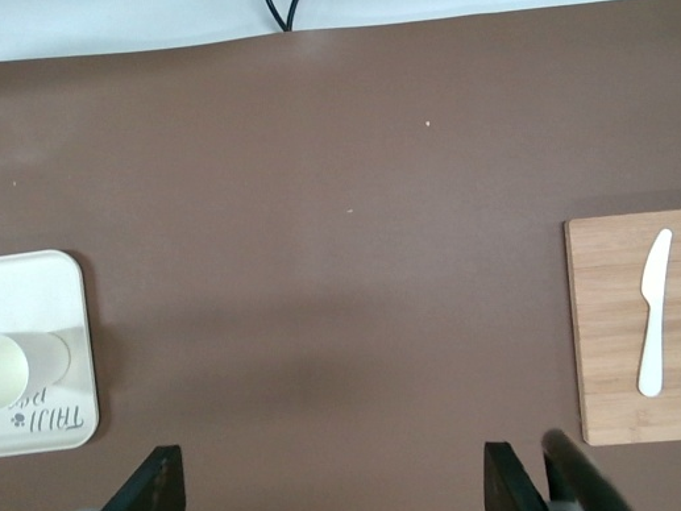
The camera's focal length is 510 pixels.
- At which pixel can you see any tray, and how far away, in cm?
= x=67, y=329, 58 centimetres
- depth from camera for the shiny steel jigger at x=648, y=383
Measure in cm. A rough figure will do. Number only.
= Not in view
